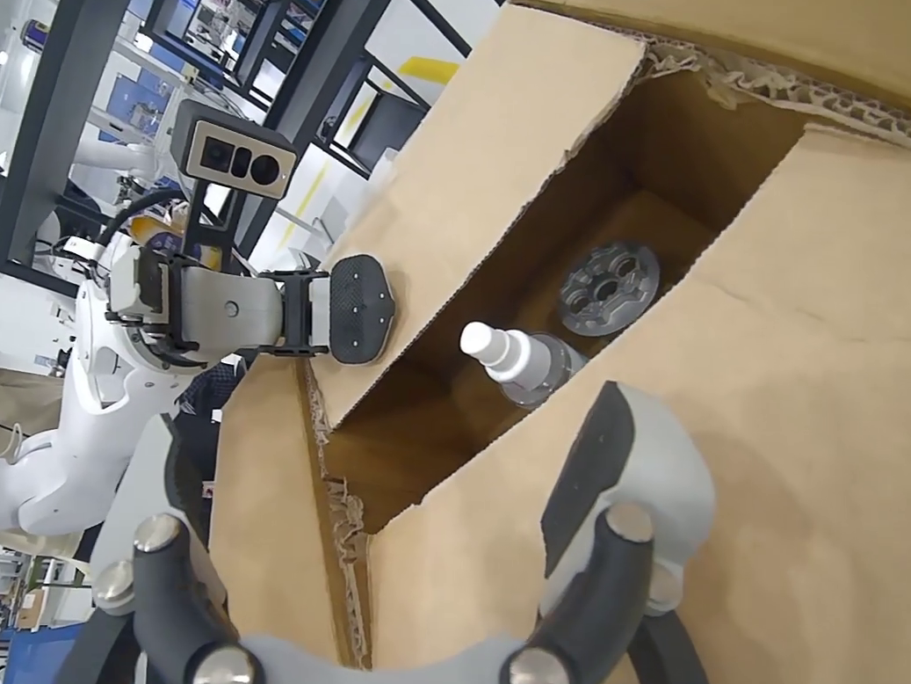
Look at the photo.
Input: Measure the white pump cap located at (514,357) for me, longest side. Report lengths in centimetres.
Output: It's about 4.3 cm long.
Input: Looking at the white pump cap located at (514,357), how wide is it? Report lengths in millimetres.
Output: Just about 25 mm.
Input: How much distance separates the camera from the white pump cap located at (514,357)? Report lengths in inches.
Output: I'd say 7.5 in.
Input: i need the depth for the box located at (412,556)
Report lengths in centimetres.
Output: About 17.8 cm from the camera.
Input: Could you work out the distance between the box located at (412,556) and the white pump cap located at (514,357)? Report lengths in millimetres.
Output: Estimated: 96 mm.
